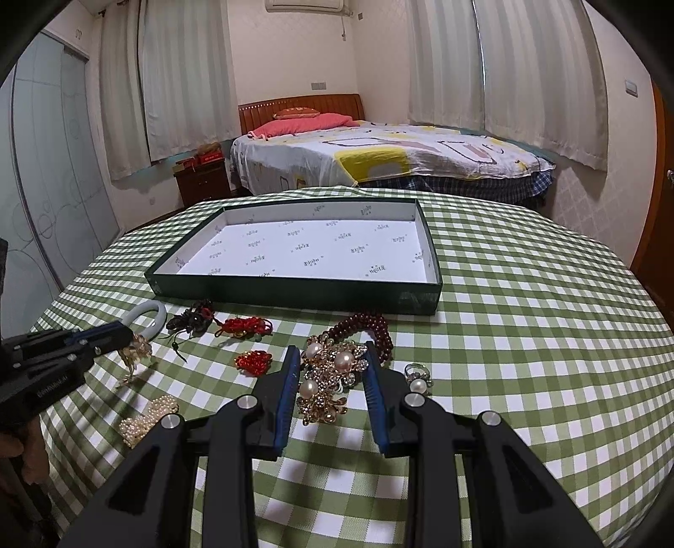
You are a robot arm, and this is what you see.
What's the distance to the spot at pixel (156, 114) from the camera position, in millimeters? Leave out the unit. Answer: 1489
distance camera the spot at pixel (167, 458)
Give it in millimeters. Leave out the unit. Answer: 46
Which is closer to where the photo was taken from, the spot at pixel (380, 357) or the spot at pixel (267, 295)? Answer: spot at pixel (380, 357)
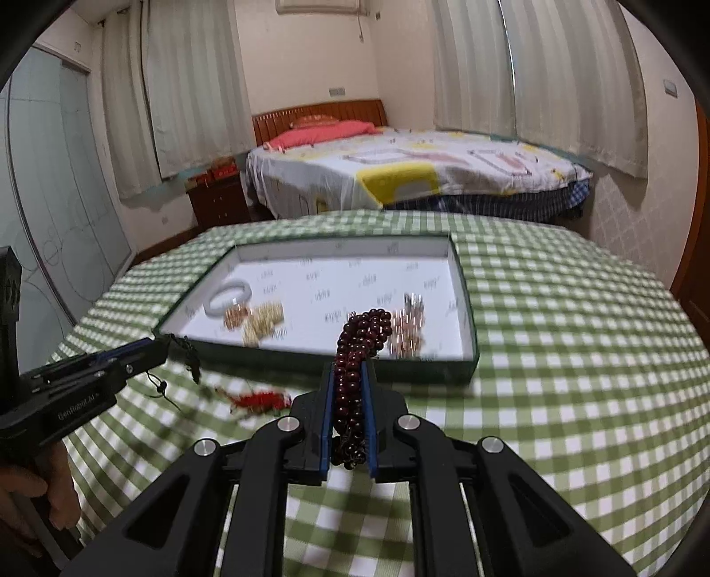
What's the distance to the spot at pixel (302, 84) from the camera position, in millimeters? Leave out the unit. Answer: 1948
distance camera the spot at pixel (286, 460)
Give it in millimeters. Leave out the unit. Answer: 65
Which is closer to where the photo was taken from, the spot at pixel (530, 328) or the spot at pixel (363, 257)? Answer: spot at pixel (530, 328)
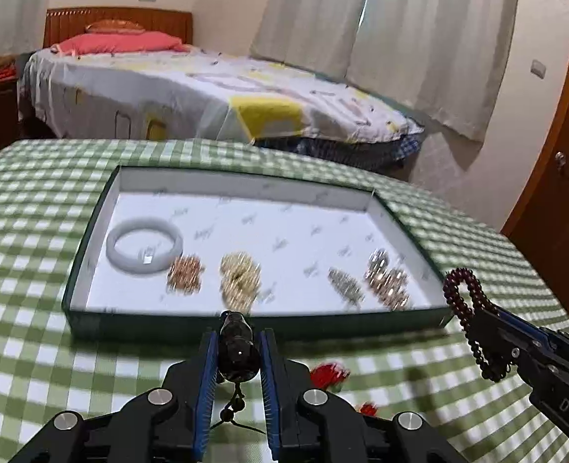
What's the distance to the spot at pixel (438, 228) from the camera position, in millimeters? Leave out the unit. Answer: 475
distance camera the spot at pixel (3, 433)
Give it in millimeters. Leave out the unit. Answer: 88
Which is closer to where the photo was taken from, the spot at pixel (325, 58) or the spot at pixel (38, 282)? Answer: spot at pixel (38, 282)
